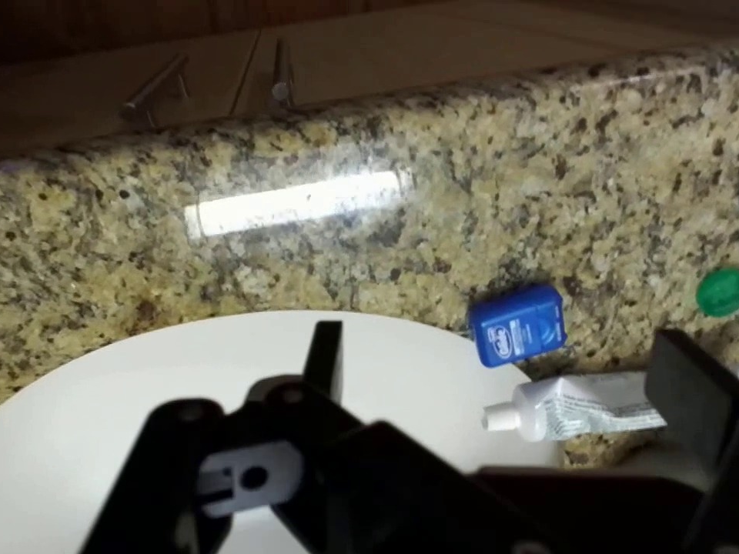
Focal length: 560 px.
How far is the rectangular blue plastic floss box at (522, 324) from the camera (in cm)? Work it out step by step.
Real span ≈ 5.1 cm
Opposite edges: (474, 339), (561, 312)
Span in pixels = √((561 - 474)² + (339 - 312)²) = 91 px
Distance from the camera = focal length · real span / span in pixels = 560 · 5.1 / 91 = 31.4 cm
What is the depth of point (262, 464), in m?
0.111
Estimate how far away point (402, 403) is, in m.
0.372
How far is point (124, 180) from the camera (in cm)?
26.2
